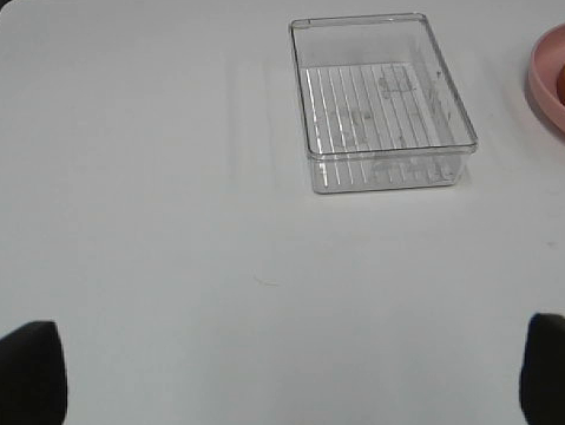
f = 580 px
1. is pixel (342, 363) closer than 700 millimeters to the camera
Yes
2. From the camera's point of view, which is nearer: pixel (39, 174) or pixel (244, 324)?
Pixel (244, 324)
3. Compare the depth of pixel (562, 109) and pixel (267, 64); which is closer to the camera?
Pixel (562, 109)
